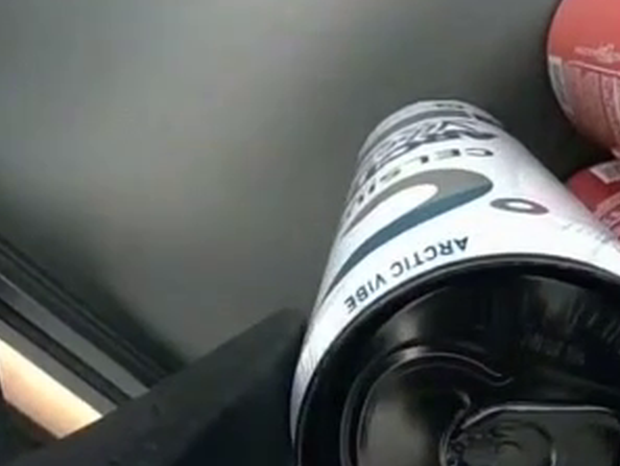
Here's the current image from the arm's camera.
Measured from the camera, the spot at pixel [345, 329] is 8.7 centimeters away.
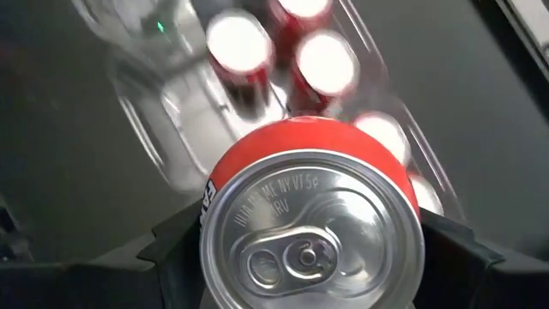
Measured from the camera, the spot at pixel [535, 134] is 40.5 centimeters away.
